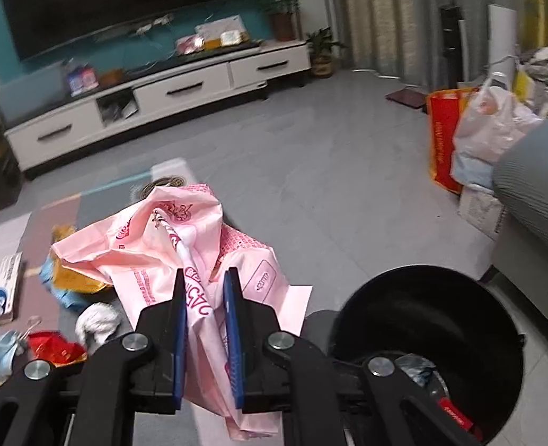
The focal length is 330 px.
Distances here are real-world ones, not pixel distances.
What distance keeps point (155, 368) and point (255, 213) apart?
1107 millimetres

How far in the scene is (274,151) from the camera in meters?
1.529

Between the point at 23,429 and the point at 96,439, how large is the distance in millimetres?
16

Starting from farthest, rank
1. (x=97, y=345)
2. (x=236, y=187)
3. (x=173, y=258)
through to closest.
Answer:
(x=236, y=187), (x=97, y=345), (x=173, y=258)

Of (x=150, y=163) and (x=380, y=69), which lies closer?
(x=150, y=163)

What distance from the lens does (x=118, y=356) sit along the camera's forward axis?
0.226 ft

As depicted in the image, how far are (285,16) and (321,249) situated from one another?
1.870m

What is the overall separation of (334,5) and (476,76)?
137.4 centimetres

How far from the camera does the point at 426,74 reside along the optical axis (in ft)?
6.422

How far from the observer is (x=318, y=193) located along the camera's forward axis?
4.046 ft

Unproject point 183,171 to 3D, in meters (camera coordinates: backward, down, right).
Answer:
(-0.601, -0.097, -0.172)

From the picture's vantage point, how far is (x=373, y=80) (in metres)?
2.260

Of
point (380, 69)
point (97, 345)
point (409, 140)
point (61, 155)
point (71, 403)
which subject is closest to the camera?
point (71, 403)

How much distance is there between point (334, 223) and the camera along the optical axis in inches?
42.91

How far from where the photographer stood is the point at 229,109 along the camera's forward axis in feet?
6.727

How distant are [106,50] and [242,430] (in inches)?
88.00

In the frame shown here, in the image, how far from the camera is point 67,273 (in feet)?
1.064

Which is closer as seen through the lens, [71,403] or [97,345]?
[71,403]

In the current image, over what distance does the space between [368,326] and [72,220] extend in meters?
0.517

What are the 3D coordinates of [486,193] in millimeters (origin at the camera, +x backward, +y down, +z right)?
(-885, -75, 690)

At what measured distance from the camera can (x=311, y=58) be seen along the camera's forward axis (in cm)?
228.4

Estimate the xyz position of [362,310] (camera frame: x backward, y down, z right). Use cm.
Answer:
(-35.6, 9.9, 10.3)

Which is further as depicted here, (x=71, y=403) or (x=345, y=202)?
(x=345, y=202)
